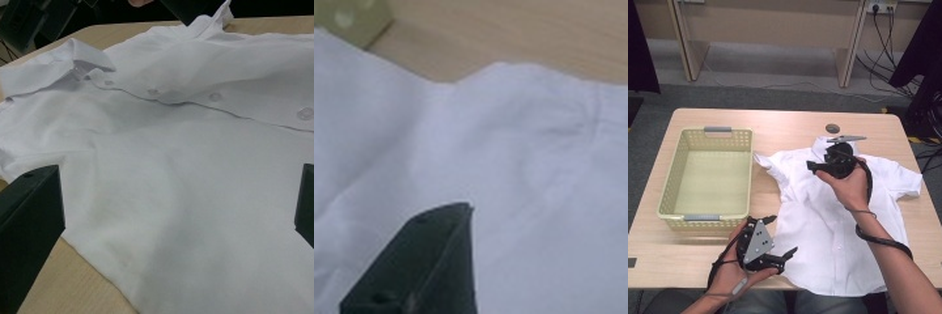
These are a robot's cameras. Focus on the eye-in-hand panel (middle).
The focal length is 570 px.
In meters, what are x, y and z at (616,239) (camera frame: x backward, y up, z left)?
(-0.189, -0.029, -0.050)

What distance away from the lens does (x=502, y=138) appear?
0.23m

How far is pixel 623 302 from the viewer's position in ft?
0.57

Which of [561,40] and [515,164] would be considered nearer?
[515,164]

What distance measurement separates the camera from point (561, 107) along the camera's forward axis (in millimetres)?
228

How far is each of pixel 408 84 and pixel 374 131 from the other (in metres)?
0.03

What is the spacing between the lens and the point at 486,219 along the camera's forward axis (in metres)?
0.21

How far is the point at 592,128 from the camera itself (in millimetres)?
221

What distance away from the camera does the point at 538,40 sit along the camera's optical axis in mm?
264

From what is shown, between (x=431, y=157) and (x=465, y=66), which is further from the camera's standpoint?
(x=465, y=66)

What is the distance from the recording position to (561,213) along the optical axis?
20.2 centimetres

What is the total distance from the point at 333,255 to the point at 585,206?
87mm

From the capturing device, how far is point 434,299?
7.9 cm

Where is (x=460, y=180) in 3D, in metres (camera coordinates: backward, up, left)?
(-0.222, -0.009, 0.003)

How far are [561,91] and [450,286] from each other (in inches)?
6.09

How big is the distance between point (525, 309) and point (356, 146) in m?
0.08

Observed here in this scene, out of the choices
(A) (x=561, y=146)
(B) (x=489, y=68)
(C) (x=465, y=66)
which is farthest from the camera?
(C) (x=465, y=66)

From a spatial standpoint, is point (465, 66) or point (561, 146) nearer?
point (561, 146)

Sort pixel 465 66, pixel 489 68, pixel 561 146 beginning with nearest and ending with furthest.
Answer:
1. pixel 561 146
2. pixel 489 68
3. pixel 465 66

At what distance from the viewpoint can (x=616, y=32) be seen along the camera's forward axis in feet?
0.84

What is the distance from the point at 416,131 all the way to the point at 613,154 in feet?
0.26

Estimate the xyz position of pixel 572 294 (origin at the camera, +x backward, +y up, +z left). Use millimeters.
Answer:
(-182, -46, -34)
